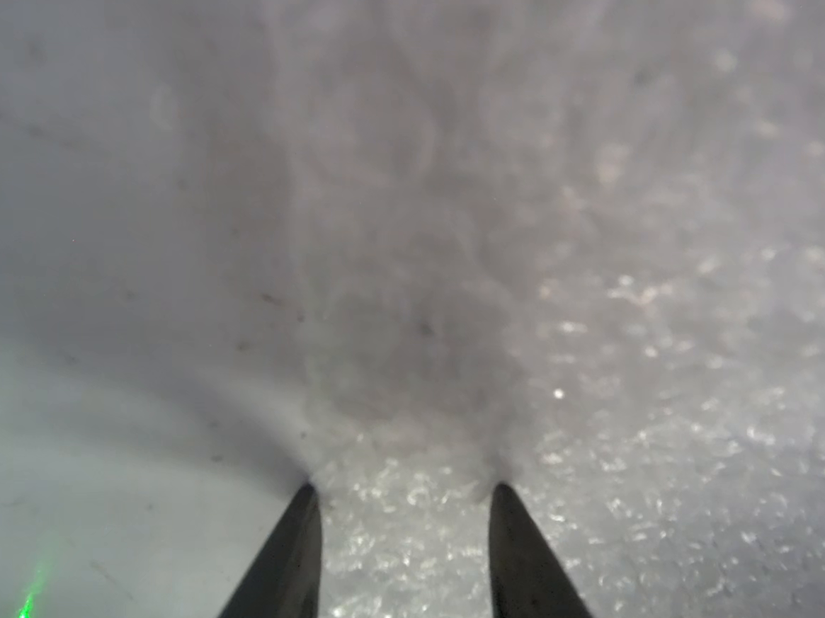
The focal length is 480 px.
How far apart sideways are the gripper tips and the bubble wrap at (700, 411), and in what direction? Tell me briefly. 2.0 inches to the right, approximately.
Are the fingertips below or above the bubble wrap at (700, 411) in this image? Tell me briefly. The fingertips appear below the bubble wrap at (700, 411) in the image.
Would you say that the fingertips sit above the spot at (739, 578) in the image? Yes.
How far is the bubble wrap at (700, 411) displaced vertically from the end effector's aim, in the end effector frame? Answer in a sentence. I'd say 0.9 inches up.
